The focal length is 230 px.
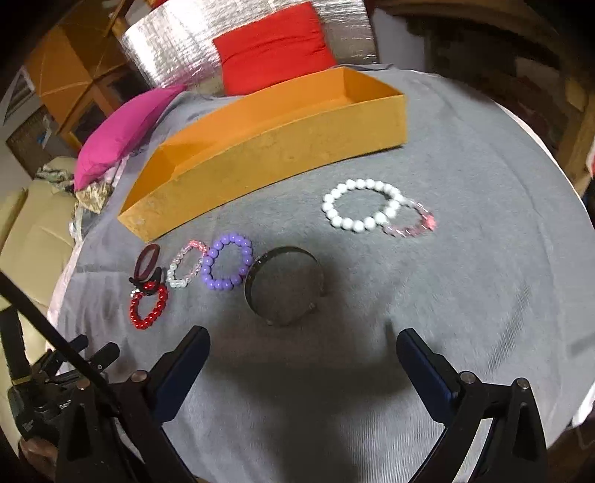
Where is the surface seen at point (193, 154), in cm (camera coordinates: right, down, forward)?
(-20.9, -20.7, 37.0)

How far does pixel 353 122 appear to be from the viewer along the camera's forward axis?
0.188 m

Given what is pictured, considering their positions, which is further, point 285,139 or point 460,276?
point 285,139

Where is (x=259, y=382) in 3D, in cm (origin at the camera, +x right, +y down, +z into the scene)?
(-3.1, 8.8, 14.9)

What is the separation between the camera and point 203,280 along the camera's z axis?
7.99 inches

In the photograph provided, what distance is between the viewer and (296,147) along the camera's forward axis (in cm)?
20.5

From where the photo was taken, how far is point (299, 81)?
28.4cm

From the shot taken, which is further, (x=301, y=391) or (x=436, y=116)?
(x=436, y=116)

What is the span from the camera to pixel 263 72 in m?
0.553

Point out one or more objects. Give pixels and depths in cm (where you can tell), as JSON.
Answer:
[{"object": "white bead bracelet", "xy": [362, 204]}, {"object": "magenta cushion", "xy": [123, 126]}, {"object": "metal bangle", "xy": [284, 288]}, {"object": "open orange box", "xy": [260, 156], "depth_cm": 20.6}, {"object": "red cushion", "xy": [275, 48]}, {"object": "red bead bracelet", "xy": [148, 310]}]

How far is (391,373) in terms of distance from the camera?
0.128 meters

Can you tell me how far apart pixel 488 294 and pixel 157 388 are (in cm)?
20.4

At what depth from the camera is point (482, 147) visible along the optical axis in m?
0.192

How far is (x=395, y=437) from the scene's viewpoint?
106 mm

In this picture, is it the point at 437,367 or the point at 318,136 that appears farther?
the point at 318,136

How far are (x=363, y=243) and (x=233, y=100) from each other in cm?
63.0

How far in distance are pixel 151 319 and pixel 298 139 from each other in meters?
0.241

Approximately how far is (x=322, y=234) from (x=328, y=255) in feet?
0.073
